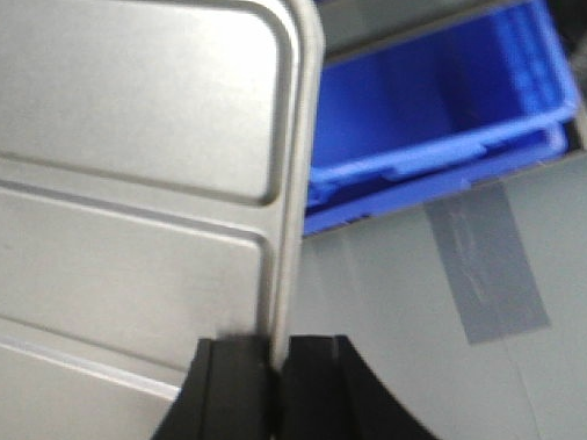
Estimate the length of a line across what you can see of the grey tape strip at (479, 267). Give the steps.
Actual span ≈ 13.3 cm
Edge pixels: (448, 278), (525, 252)
Span in pixels = √((525 - 448)² + (278 - 252)²) = 81 px
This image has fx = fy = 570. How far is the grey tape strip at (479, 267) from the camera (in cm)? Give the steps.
Depth = focal length · actual span / span in pixels = 570 · 13.3 / 81 = 93.6 cm
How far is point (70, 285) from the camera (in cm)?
14.7
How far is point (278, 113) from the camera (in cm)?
12.1
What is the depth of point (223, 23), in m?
0.120
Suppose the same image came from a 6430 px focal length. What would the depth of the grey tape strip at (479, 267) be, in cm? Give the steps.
Depth = focal length · actual span / span in pixels = 6430 · 13.3 / 81 = 1055.8 cm
